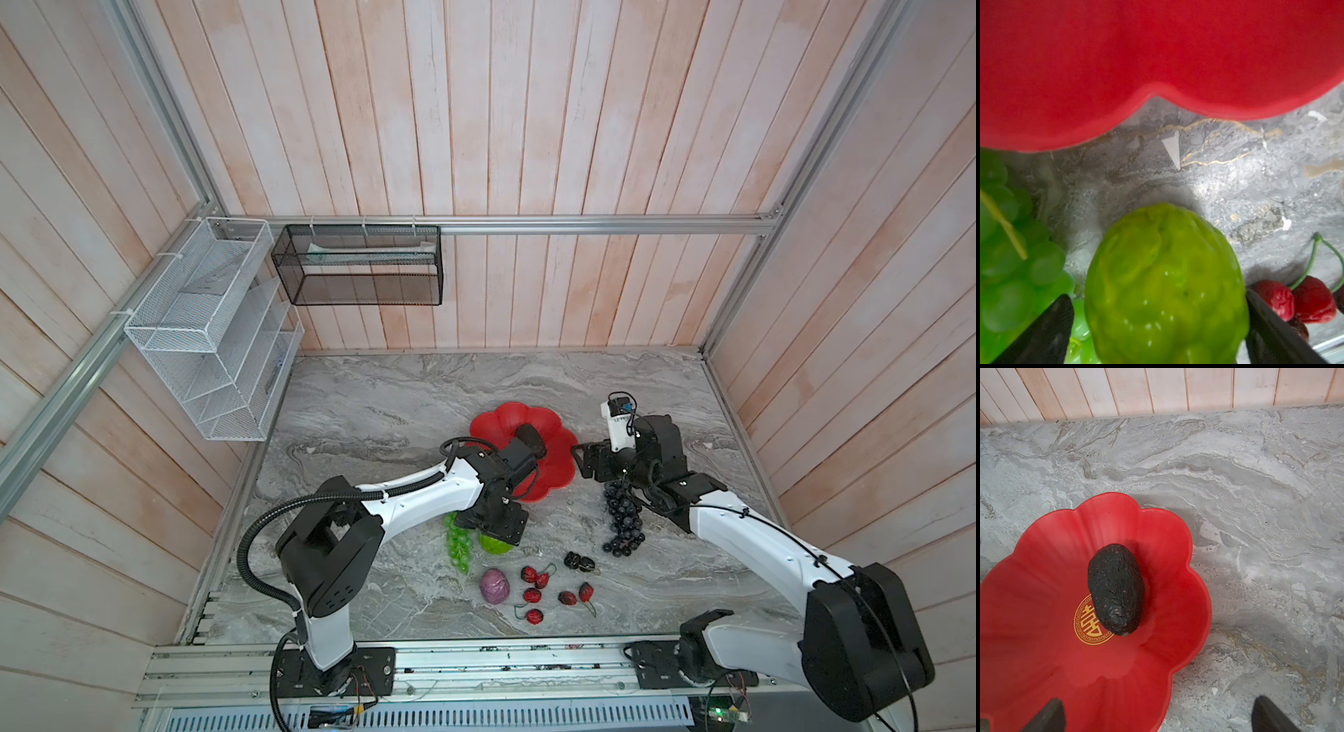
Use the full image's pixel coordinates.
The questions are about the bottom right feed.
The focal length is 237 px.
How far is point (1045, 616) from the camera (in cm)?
28.5
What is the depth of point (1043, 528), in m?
0.293
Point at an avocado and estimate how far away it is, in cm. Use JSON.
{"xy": [1116, 589], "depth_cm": 22.0}
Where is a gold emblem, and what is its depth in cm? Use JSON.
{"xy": [1086, 626], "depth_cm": 26.8}
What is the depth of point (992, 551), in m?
0.369
